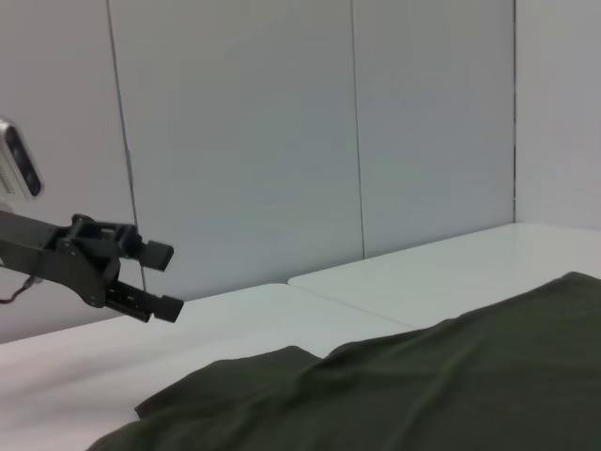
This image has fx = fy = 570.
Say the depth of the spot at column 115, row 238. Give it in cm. 48.5 cm
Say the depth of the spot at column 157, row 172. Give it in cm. 79.7 cm
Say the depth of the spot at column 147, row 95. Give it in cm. 77.6 cm
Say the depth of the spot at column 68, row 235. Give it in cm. 49.0 cm
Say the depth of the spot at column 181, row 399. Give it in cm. 49.8 cm
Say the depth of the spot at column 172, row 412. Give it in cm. 46.9 cm
